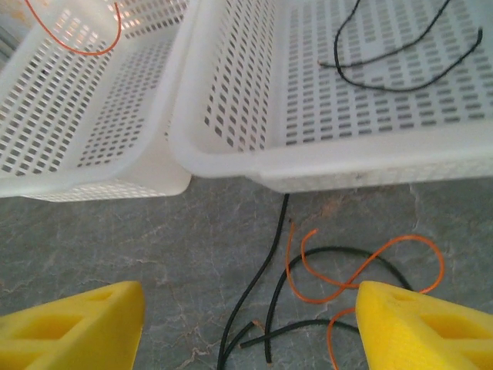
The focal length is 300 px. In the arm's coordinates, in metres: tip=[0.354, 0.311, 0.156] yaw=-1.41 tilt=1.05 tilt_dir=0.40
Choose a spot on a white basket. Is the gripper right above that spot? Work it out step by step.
White basket: pixel (271, 119)
Going straight down, the gripper lands at: (328, 332)
Gap right in the image ≈ -0.025 m
Gap up in the image ≈ 0.182 m
Image right, in the arm's axes = (cos(yaw), sin(yaw)) = (cos(-1.41), sin(-1.41)) = (0.160, -0.987)
Image up, in the arm's axes = (-sin(yaw), cos(yaw)) = (0.987, 0.160)
Move = gap right × image right + gap up × image up = -0.025 × (0.160, -0.987) + 0.182 × (0.987, 0.160) = (0.176, 0.054) m
Target = tip + move = (0.354, 0.311) + (0.176, 0.054) = (0.530, 0.365) m
Distance to move = √(0.176² + 0.054²) = 0.184 m
Lined up (within 0.02 m)? 0.184 ≥ 0.02, so no
